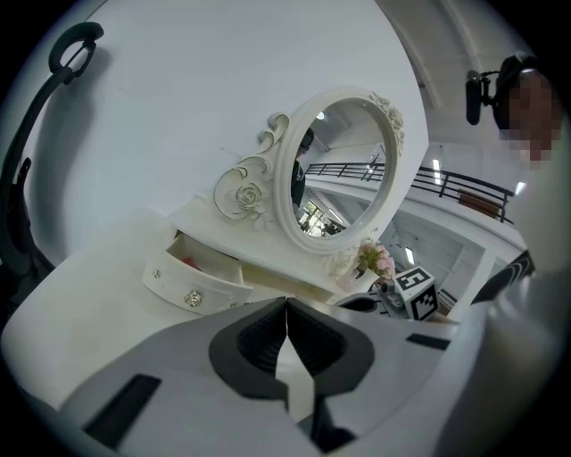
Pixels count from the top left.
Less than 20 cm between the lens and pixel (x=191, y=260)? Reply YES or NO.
NO
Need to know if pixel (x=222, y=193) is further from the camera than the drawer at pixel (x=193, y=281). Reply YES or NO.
YES
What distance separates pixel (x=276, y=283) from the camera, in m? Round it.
0.44 m
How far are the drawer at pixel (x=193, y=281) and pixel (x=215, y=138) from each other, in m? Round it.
0.35 m
